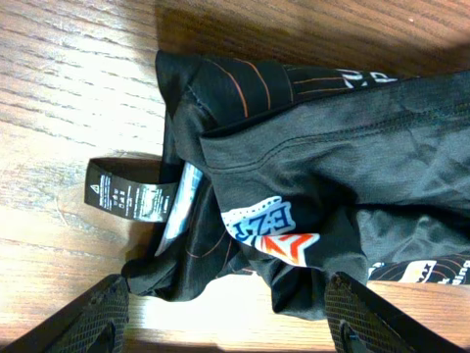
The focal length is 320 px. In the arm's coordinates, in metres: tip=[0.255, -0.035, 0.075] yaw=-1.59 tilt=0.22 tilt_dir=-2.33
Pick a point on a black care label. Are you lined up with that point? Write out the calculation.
Black care label: at (134, 200)
Spot straight below the gripper: (199, 145)
Error right in the image ≈ -0.037 m
Error up in the image ≈ -0.025 m
Image right, in the arm's axes = (cos(yaw), sin(yaw)) = (cos(-1.59), sin(-1.59)) = (-0.019, -1.000)
Image up, in the arm's axes = (-sin(yaw), cos(yaw)) = (1.000, -0.019)
Move = error right × image right + error up × image up = -0.037 × (-0.019, -1.000) + (-0.025) × (1.000, -0.019) = (-0.024, 0.037) m
Goal = tip + move = (0.255, -0.035) + (-0.024, 0.037) = (0.231, 0.002) m
Length of the move = √((-0.024)² + 0.037²) = 0.044 m
Lined up (within 0.02 m)? 0.044 ≥ 0.02, so no
